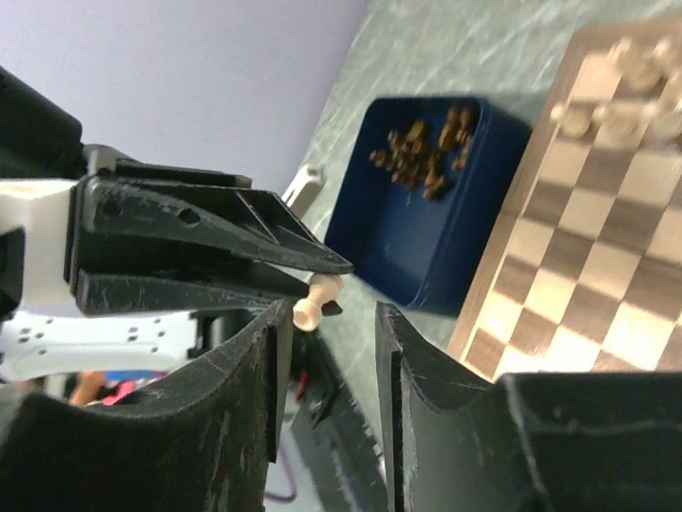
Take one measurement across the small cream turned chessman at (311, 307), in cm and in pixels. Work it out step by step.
True size ≈ 3.1 cm
Opposite edges: (299, 329), (331, 274)
Size in pixels = √((331 - 299)² + (329 - 274)²) = 64 px
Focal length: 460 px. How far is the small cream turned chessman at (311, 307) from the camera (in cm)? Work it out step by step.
Depth = focal length × true size / size in pixels = 460 × 3.1 / 64 = 22.3 cm
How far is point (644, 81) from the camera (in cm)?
28.1
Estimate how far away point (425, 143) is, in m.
0.458
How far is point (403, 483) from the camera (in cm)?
7.7
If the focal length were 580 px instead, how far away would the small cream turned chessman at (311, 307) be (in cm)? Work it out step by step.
Depth = focal length × true size / size in pixels = 580 × 3.1 / 64 = 28.1 cm
